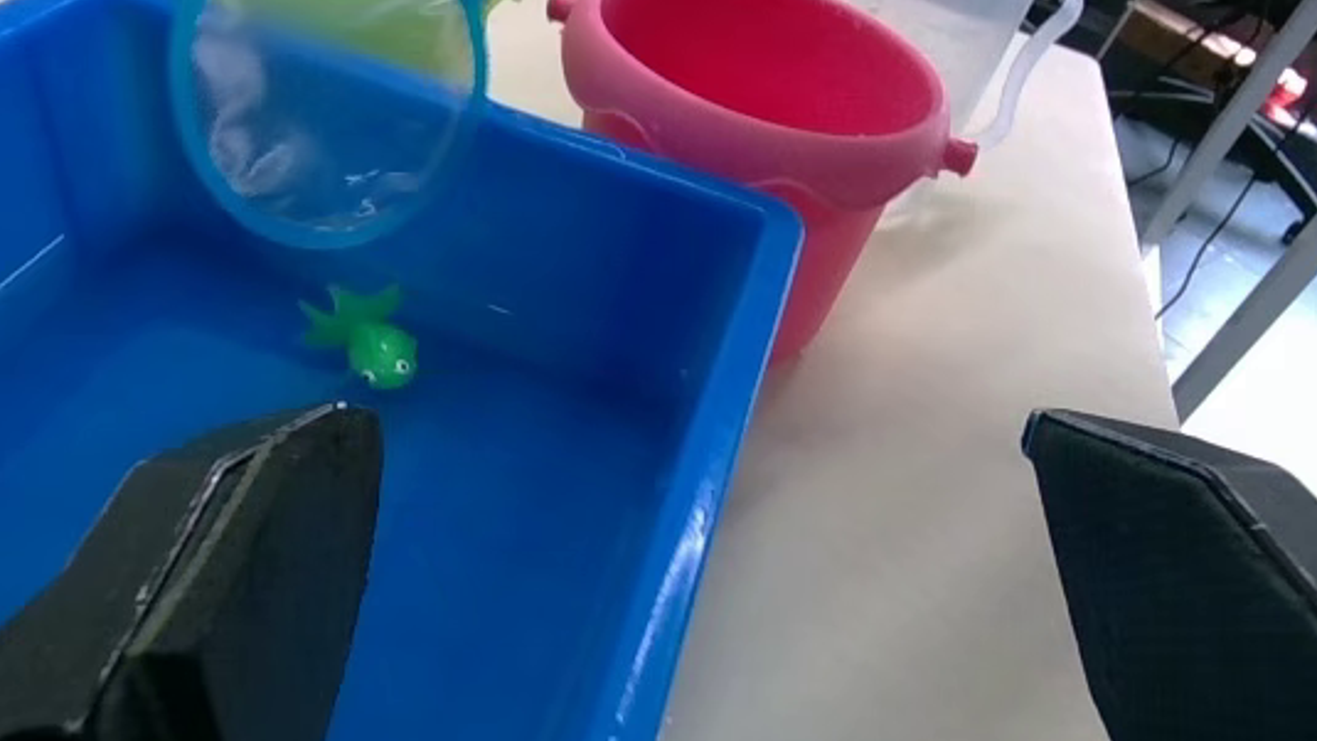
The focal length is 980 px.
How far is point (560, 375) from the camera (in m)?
0.272
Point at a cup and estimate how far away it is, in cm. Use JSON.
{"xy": [855, 116], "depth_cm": 33.1}
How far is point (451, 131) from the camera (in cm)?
23.2
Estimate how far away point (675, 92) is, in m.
0.242
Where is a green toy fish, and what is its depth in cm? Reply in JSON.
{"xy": [377, 350], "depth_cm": 24.8}
